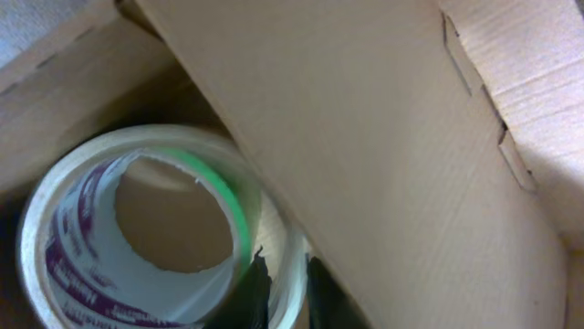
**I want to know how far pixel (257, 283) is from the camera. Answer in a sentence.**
Pixel (257, 283) has a depth from the camera of 7.4 centimeters.

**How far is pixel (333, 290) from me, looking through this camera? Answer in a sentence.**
Pixel (333, 290) sits 7.1 centimeters from the camera.

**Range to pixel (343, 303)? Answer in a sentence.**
Pixel (343, 303) is at a depth of 6.4 centimeters.

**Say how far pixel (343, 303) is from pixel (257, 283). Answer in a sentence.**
The distance of pixel (343, 303) from pixel (257, 283) is about 2.2 centimeters.

